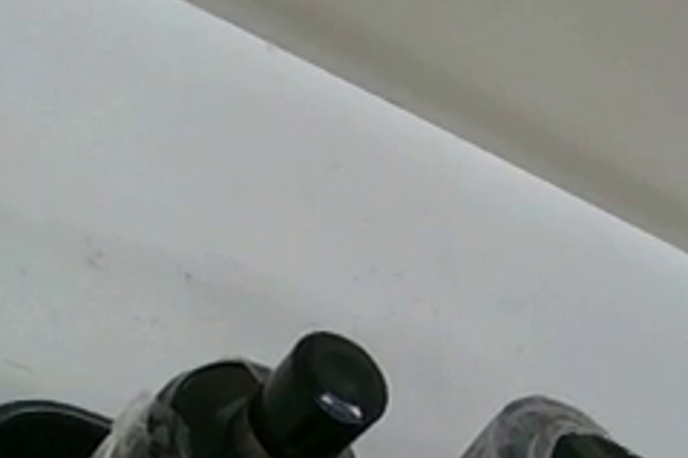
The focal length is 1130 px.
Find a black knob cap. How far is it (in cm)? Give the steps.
Location: (320, 398)
Endpoints: (267, 452), (367, 352)
Size in the image = √((367 − 267)² + (452 − 352)²) = 141 px
True size ≈ 3.2 cm
Distance = focal length × true size / size in the image = 1130 × 3.2 / 141 = 25.6 cm
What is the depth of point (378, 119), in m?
0.63
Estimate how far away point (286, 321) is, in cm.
48.3
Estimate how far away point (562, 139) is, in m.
0.71
